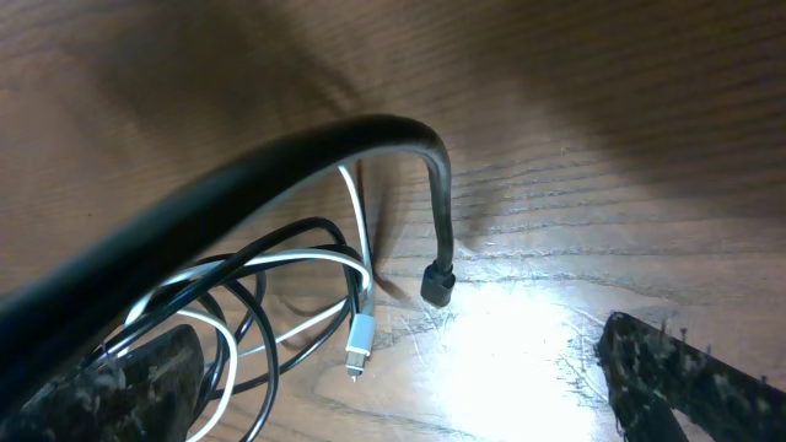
What's the actual width across the black plug? (Unit: inches) Answer in JSON.
=> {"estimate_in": 0.5}
Can you tell how far the black plug is from the camera? (Unit: inches) Answer in JSON.
=> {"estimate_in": 6.8}
